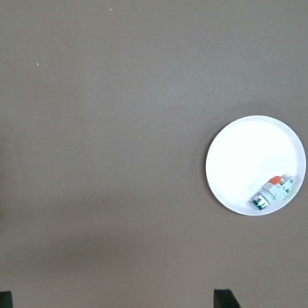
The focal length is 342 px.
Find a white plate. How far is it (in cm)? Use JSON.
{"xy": [239, 167], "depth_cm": 64.1}
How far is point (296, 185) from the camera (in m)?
0.627
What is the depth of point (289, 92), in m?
0.630
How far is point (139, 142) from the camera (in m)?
0.640
